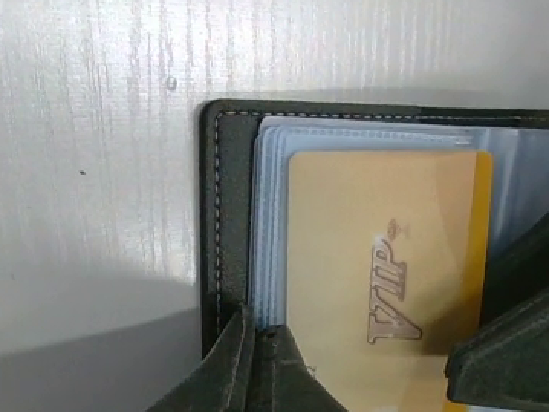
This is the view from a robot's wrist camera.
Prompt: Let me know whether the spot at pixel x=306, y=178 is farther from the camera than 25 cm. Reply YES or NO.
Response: NO.

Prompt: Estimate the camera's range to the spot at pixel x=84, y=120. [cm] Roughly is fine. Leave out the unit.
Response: 13

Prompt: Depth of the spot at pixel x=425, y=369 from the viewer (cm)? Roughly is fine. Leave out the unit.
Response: 16

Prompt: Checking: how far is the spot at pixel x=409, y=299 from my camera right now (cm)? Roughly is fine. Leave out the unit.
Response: 15

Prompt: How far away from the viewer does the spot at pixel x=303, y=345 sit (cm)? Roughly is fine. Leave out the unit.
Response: 15

